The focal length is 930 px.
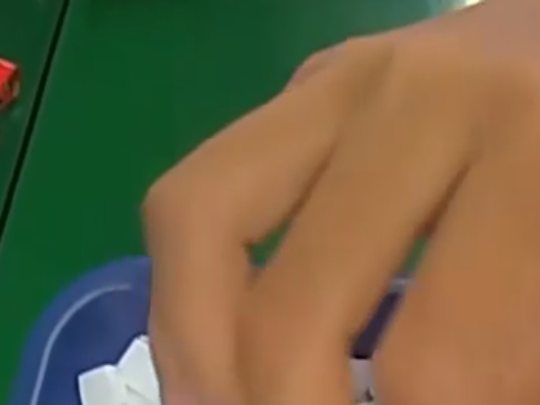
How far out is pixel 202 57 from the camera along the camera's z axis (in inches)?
19.86

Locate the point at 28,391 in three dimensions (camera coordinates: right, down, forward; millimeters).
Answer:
(-81, 63, 311)

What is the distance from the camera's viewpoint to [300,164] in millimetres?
156

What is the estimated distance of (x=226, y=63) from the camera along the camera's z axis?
50.9 cm

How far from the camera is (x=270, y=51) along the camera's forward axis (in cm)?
50.2

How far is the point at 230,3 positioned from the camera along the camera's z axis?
470 mm

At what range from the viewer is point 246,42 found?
1.626 feet

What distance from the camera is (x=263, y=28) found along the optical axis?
0.49 meters

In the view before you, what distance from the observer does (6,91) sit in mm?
401

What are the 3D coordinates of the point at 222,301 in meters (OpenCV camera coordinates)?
(-0.008, 0.016, 0.153)

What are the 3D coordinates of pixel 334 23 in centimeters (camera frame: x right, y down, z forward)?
(3.3, -9.2, 48.3)

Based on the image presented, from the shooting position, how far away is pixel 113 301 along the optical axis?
0.32 metres
